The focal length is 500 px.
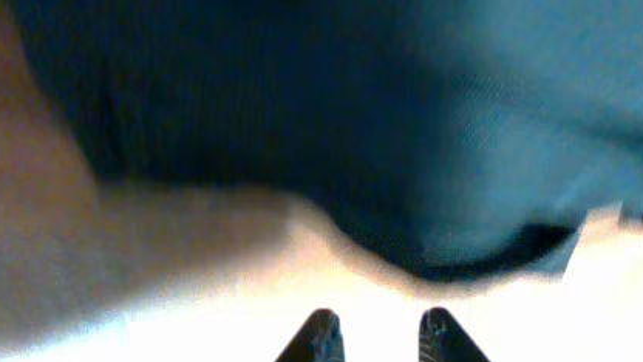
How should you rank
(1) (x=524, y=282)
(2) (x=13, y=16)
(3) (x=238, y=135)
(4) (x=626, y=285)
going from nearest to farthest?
1. (2) (x=13, y=16)
2. (3) (x=238, y=135)
3. (1) (x=524, y=282)
4. (4) (x=626, y=285)

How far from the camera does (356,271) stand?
0.420 feet

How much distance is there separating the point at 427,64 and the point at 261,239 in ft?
0.173

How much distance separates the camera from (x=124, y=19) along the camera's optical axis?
0.088 meters

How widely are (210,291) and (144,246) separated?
1.8 centimetres

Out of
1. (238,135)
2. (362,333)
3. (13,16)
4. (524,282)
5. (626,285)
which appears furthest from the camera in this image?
(626,285)

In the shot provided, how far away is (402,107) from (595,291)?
143 millimetres

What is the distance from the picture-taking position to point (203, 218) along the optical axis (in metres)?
0.104

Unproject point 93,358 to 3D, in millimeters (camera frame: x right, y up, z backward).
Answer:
(-42, -33, -101)

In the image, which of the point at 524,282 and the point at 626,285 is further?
the point at 626,285

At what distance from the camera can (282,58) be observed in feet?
0.338

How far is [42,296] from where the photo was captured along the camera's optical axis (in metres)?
0.093

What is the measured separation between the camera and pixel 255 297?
0.115 m

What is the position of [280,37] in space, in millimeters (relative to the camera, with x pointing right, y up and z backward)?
(-8, 29, -102)

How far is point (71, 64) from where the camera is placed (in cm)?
8.6

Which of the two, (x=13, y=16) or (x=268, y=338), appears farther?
(x=268, y=338)

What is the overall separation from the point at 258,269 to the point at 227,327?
14 mm

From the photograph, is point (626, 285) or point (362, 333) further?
point (626, 285)

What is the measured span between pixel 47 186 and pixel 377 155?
6.4cm

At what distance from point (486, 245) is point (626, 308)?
0.421ft

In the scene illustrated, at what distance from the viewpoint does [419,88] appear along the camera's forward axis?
11.1 centimetres

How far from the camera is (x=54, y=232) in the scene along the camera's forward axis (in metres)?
0.091

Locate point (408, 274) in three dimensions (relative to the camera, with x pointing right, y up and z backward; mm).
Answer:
(24, -25, -136)
